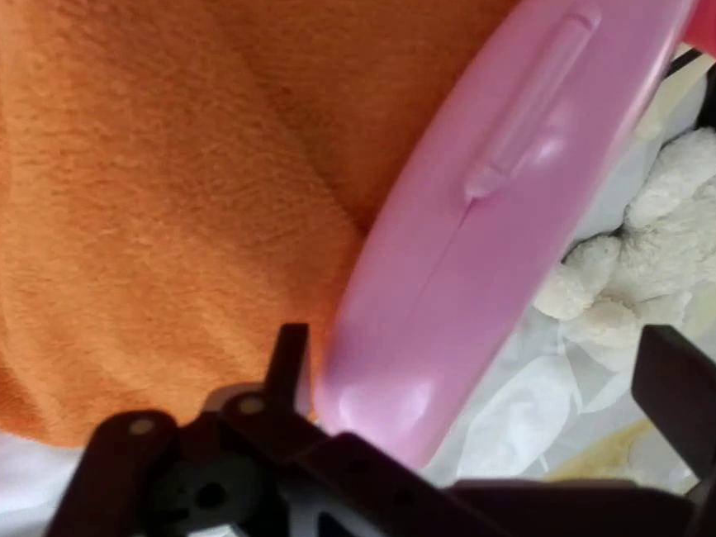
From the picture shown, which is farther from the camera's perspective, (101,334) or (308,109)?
(101,334)

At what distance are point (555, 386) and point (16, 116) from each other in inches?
19.83

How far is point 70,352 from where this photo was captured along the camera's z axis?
177 mm

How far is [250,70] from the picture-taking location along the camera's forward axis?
0.14m

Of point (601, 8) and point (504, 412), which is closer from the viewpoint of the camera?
point (601, 8)

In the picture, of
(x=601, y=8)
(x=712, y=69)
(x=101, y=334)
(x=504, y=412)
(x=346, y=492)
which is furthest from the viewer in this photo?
(x=504, y=412)

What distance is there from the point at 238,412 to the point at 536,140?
0.09 m

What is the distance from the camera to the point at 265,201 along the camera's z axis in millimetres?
138

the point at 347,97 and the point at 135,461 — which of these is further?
the point at 347,97

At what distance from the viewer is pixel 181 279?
0.503 ft

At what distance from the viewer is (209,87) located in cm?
12.1

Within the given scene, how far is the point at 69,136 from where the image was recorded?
0.395 ft

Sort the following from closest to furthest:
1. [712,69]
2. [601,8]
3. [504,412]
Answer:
[601,8], [712,69], [504,412]

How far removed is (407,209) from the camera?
0.14 meters

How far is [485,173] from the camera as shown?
133 mm

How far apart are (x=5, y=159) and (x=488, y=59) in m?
0.13

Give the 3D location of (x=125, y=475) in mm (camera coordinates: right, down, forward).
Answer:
(-36, 32, 93)

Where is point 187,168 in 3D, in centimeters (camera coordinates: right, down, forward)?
(-3.6, -2.1, 12.9)

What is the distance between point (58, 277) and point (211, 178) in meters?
0.05

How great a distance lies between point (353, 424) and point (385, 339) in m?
0.03

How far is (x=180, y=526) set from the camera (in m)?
0.11

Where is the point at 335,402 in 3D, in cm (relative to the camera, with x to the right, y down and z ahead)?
(-0.6, 3.6, 15.9)

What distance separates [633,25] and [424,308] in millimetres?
78
